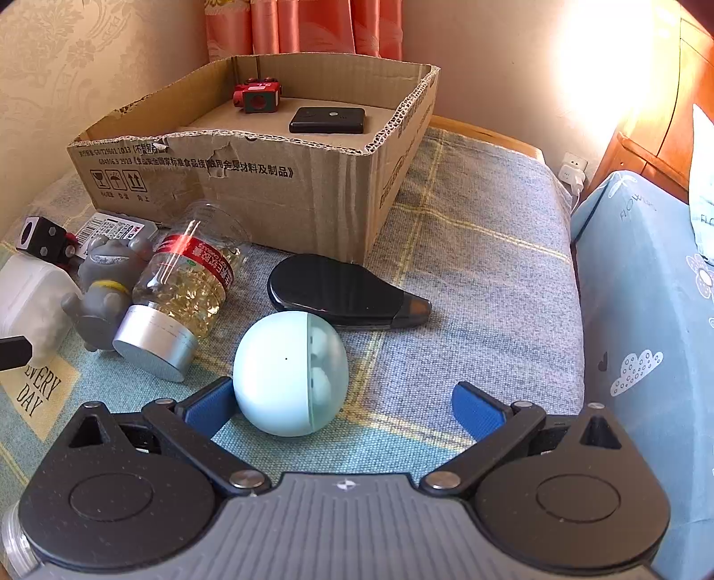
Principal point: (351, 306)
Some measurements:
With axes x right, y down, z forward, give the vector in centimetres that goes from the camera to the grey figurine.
(-12.5, -2.1, 14.6)
